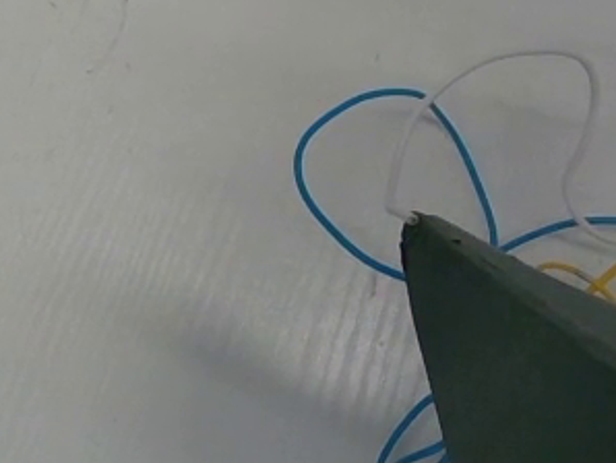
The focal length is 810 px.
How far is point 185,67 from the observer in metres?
0.266

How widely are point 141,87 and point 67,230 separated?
5.4 centimetres

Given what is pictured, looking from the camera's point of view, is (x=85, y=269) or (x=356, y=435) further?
(x=85, y=269)

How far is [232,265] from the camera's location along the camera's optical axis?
0.822ft

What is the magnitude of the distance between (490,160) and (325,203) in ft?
0.163

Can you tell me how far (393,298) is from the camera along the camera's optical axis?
0.794 feet

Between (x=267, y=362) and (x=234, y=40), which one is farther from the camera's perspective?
(x=234, y=40)

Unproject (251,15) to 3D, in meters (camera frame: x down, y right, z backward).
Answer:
(-0.072, -0.019, -0.265)

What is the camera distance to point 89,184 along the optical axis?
0.263 m

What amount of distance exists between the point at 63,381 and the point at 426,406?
110 millimetres

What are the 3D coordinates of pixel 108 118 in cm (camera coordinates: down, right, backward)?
(-3.8, -6.7, -26.7)

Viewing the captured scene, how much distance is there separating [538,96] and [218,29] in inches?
4.04

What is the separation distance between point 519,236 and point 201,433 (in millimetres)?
108

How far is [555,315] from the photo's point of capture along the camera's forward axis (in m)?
0.103

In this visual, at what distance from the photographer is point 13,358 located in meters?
0.256

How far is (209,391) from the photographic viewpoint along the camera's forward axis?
245mm

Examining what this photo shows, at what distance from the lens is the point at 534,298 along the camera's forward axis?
10.9 centimetres

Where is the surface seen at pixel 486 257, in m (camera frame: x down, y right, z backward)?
(0.004, 0.026, -0.126)

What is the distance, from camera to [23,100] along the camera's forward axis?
0.273 meters

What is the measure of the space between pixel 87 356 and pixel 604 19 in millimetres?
187

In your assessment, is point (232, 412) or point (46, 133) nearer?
point (232, 412)
